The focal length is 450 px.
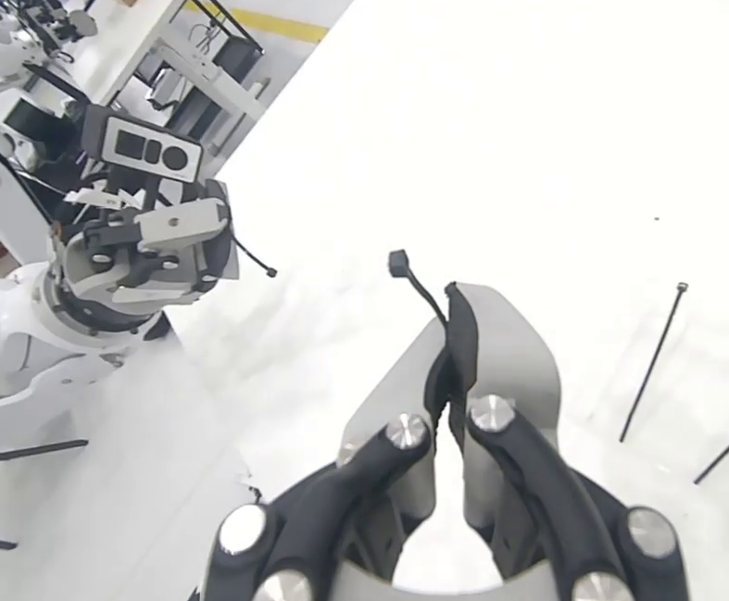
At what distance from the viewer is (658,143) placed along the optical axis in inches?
10.52

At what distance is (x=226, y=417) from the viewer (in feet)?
1.462

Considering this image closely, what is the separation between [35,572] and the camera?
202.2 centimetres

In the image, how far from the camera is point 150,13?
4.424 feet

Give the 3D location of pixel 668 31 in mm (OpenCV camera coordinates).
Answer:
(239, -213, 292)

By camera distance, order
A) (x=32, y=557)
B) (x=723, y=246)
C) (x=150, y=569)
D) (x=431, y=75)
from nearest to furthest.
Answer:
(x=723, y=246)
(x=431, y=75)
(x=150, y=569)
(x=32, y=557)

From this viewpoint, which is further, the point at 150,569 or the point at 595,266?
the point at 150,569

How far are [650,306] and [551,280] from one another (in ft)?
0.230

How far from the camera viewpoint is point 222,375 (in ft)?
1.559

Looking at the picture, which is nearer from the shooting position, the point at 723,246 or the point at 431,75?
the point at 723,246

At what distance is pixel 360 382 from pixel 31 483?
2593mm

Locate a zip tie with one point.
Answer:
(417,282)

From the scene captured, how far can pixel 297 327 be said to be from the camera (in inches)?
17.06

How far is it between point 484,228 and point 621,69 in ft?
0.547

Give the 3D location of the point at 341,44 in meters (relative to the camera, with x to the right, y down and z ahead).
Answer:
(-0.019, -0.338, 0.590)

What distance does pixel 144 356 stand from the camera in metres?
2.060

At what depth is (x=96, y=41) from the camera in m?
1.550

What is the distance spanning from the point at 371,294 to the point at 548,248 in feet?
0.535
